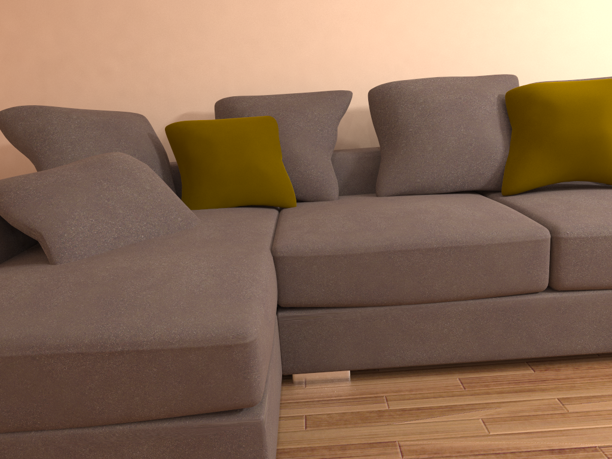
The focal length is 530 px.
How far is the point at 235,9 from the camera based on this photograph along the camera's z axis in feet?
9.94

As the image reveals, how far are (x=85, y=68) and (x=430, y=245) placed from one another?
2353mm

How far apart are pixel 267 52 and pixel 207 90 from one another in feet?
1.37

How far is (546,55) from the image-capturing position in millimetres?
3101

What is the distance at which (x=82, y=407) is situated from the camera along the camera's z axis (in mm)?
1283

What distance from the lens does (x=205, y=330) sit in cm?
126

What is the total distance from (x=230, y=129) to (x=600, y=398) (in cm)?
190

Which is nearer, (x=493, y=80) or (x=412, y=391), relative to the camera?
(x=412, y=391)

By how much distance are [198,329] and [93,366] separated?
263 millimetres

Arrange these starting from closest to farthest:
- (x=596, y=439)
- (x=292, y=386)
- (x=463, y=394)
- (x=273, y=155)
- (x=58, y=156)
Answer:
(x=596, y=439), (x=463, y=394), (x=292, y=386), (x=58, y=156), (x=273, y=155)

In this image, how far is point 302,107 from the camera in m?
2.74

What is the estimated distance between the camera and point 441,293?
190 cm

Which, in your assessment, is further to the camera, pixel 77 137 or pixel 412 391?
pixel 77 137

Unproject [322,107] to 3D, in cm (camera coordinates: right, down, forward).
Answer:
(9, -63, 275)

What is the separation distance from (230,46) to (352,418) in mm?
2215

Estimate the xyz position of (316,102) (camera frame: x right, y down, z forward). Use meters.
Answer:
(0.05, -0.66, 2.77)

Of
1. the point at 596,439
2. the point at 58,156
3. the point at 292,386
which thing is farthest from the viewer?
the point at 58,156

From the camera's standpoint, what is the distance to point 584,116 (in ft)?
7.46

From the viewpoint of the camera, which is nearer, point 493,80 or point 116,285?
point 116,285

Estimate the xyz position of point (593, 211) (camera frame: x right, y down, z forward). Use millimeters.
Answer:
(1083, -69, 1999)

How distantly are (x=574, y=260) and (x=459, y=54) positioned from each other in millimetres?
1664

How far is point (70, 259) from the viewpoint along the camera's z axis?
1722 mm

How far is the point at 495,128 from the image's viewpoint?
8.24 ft
